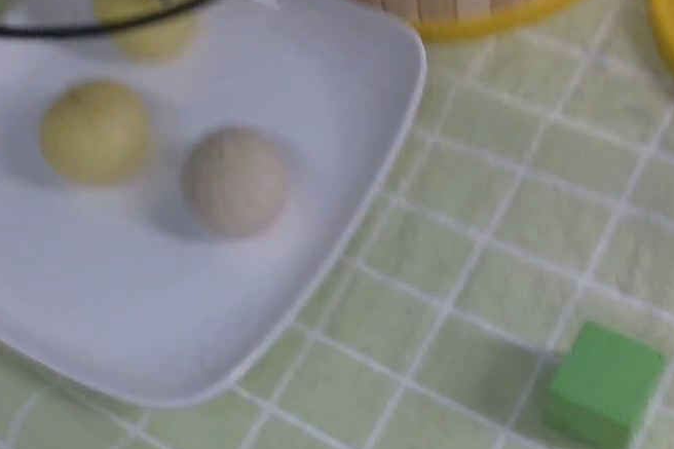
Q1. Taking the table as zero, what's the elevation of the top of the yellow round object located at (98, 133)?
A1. 4.4 cm.

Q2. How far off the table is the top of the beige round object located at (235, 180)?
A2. 4.3 cm.

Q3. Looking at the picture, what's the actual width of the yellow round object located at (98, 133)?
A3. 5.3 cm.

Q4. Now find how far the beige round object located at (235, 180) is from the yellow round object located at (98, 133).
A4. 7.9 cm.

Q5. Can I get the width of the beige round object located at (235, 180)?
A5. 4.9 cm.

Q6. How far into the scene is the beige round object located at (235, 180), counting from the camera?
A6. 42.7 cm.

